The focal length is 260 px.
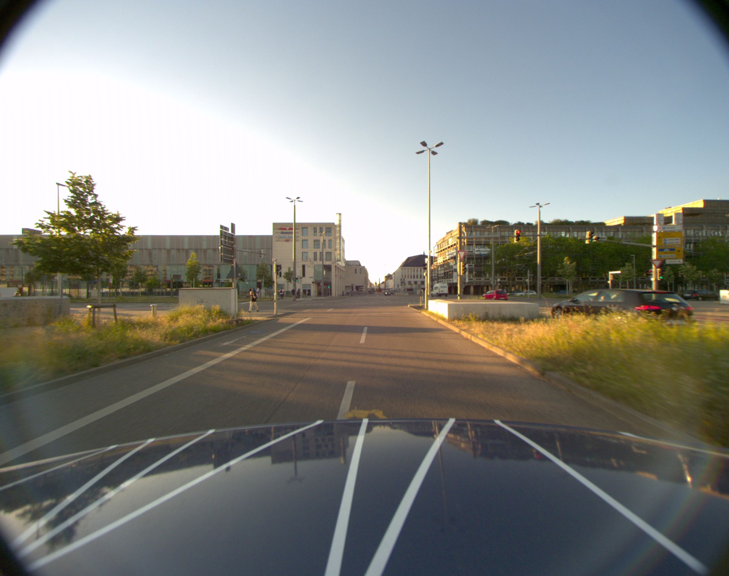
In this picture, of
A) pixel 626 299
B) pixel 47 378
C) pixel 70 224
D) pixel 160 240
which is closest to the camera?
pixel 47 378

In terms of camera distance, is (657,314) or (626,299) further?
(626,299)

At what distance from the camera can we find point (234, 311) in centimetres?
1321

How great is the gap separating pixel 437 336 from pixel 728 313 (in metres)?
23.9

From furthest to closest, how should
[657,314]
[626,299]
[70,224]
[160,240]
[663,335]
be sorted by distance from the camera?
[160,240]
[70,224]
[626,299]
[657,314]
[663,335]

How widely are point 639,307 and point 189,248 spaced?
87.2 metres

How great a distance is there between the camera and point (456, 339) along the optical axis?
8016 mm

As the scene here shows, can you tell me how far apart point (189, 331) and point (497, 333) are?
10.5 metres

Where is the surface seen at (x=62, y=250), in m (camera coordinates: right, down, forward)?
(-10.21, -1.36, 8.60)

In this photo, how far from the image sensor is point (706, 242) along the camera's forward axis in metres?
68.0

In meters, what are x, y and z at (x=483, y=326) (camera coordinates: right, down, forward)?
(4.50, 1.37, 9.82)

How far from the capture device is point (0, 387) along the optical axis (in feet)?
13.5

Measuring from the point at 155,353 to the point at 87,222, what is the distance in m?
6.68

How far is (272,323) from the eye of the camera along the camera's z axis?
12.9 meters

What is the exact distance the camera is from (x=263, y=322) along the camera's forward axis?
494 inches

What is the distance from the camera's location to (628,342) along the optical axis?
16.6 ft

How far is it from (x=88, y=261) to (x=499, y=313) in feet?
51.2

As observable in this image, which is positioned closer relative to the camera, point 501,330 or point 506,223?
point 501,330

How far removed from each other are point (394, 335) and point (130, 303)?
125 ft

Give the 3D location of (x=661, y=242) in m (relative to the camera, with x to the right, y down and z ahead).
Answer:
(24.10, -3.97, 20.87)

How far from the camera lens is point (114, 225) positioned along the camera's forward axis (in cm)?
1012

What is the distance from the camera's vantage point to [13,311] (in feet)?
40.2

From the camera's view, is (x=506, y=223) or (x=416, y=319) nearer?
(x=416, y=319)
